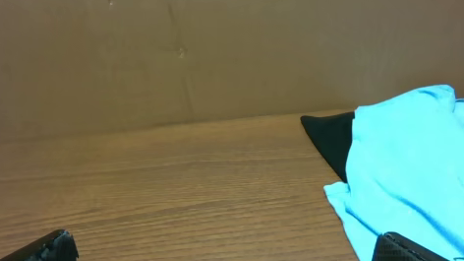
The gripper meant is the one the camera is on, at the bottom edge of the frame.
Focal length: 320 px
Operator: How far does the hand have to reach forward to get level with the blue cloth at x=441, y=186 (inches)? Round it.
Robot: 9 inches
Operator: What direction, left or right, puts the gripper in line with the blue cloth?
Robot: right
